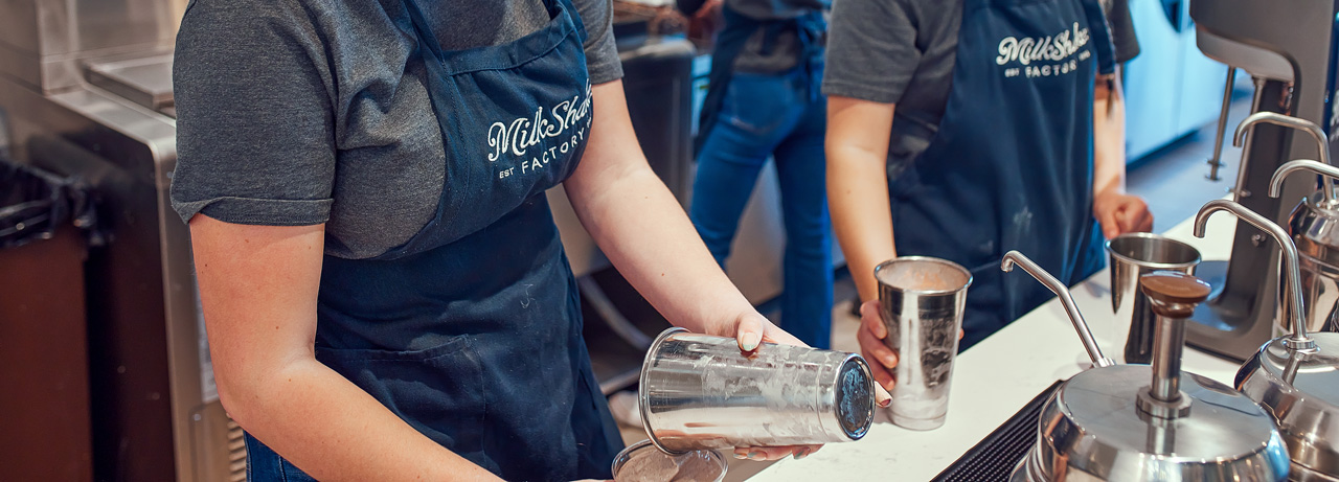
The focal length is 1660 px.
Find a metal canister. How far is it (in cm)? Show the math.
Pixel: (750, 395)
Edge pixels: (637, 390), (874, 397)
Size in the image = √((874 − 637)² + (397 − 390)²) = 237 px
Real size ≈ 17.2 cm
Distance = focal length × real size ÷ size in the image = 1660 × 17.2 ÷ 237 = 120.5 cm
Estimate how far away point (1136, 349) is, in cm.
151.2
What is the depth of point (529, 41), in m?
1.368
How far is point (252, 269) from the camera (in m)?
1.210
